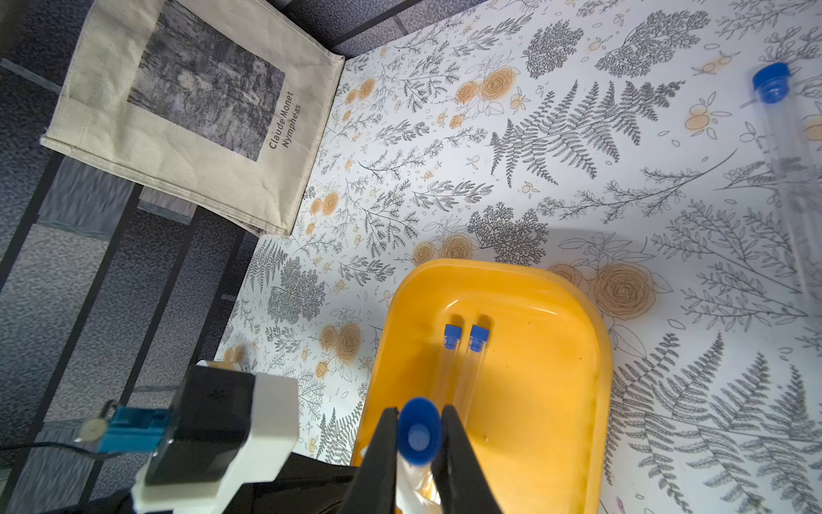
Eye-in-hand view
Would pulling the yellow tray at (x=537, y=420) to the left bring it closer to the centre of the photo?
yes
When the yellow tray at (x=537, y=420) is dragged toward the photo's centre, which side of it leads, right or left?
left
